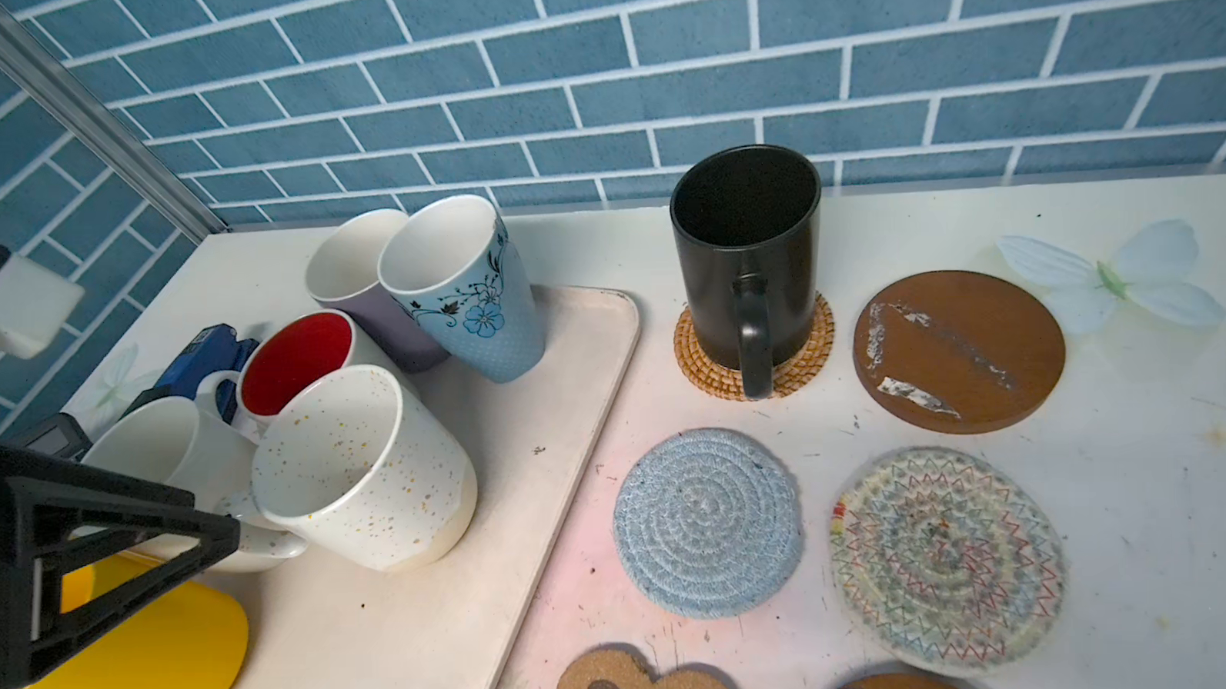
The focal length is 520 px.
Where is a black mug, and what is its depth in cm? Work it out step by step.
Pixel: (746, 198)
Endpoints: (682, 267), (813, 275)
Apparent size = sqrt((813 - 682)^2 + (275 - 267)^2) = 131 px
Physical size: about 7.3 cm
Distance from the camera = focal length * physical size / apparent size = 520 * 7.3 / 131 = 29.0 cm
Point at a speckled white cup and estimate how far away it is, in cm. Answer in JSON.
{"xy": [366, 442], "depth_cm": 32.7}
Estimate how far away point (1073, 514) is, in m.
0.259
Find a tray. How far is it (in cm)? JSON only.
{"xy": [366, 644], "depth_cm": 31.3}
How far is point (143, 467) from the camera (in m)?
0.322
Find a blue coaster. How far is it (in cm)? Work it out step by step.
Pixel: (705, 503)
Endpoints: (694, 430), (719, 617)
Apparent size = sqrt((719 - 694)^2 + (617 - 430)^2) = 189 px
Physical size: about 10.6 cm
Distance from the camera = focal length * physical size / apparent size = 520 * 10.6 / 189 = 29.2 cm
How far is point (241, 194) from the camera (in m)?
0.643
